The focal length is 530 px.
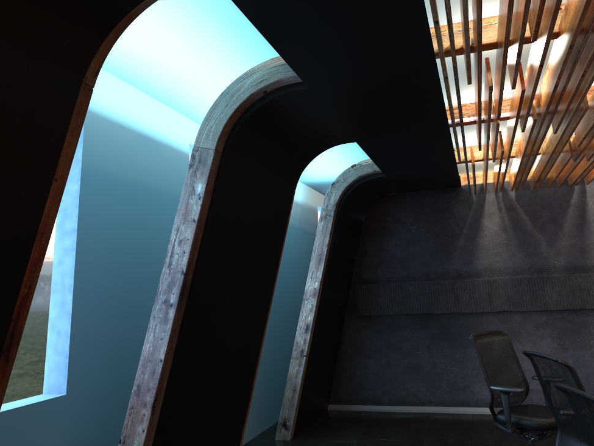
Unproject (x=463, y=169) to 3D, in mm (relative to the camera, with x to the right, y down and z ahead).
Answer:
(2816, -911, 9003)

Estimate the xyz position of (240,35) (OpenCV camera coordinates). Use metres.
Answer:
(-0.43, -1.41, 3.89)

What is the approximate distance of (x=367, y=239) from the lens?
829 cm

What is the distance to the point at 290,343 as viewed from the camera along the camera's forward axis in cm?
836

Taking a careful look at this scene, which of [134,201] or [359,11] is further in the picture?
[134,201]

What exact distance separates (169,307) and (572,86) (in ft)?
10.3

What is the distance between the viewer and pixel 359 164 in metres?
6.75

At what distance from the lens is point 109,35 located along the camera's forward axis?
2.42 metres

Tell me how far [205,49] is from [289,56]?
4.15 feet

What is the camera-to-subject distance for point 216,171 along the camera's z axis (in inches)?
148

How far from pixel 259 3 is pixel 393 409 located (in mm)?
6727

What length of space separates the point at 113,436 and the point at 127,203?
1.81 meters

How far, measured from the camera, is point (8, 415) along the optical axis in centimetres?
346

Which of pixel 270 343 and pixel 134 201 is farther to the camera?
pixel 270 343

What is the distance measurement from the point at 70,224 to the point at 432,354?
5.52m

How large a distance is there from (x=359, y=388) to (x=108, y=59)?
590cm

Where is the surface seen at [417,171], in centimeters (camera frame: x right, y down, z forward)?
(147, -63, 653)

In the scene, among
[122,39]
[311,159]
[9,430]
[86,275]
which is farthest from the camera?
[311,159]

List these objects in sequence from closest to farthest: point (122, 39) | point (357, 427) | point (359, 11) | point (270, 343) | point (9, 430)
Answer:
point (359, 11), point (9, 430), point (122, 39), point (357, 427), point (270, 343)

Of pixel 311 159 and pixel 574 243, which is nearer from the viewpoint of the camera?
pixel 311 159

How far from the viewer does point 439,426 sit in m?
7.03

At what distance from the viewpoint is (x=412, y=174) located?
22.0ft

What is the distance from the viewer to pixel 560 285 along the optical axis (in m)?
7.38
